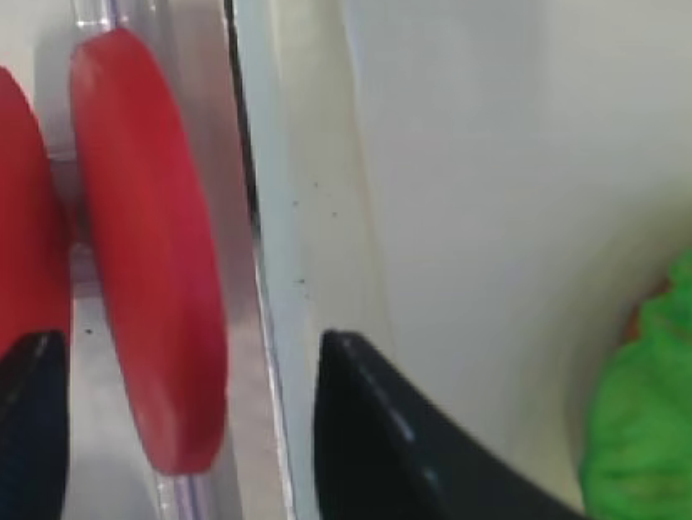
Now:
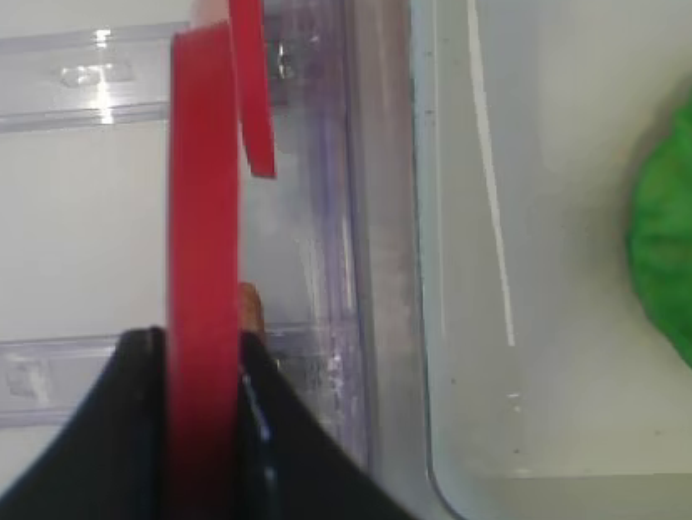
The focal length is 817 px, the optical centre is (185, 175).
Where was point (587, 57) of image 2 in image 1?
[519, 203]
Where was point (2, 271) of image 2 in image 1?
out of view
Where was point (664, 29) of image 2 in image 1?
[629, 162]
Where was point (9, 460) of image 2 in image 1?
out of view
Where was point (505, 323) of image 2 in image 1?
out of view
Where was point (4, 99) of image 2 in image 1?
out of view
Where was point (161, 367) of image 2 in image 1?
on the gripper
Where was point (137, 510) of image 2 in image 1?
on the gripper
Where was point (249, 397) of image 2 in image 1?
on the gripper
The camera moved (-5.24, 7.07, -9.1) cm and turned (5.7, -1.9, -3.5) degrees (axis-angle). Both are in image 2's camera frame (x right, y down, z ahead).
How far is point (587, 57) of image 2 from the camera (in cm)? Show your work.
Same point in image 1: (519, 203)
Lens distortion: small
Without the rotation = (519, 203) rotated by (-5.7, 1.9, 3.5) degrees = (550, 308)
Parallax in y = 308 − 57 = 251 px
Pixels from centre = 308 − 175 = 133 px
Depth = (focal length × move down − pixels from centre × move ahead) ÷ parallax = (817 × 7.07 − 133 × (-9.1)) ÷ 251 = (5776.19 − (-1210.3)) ÷ 251 = 6986.49 ÷ 251 = 27.8 cm
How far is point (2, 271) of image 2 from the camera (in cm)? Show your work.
Same point in image 1: out of view, so can't triangulate
Depth ≈ 31.4 cm
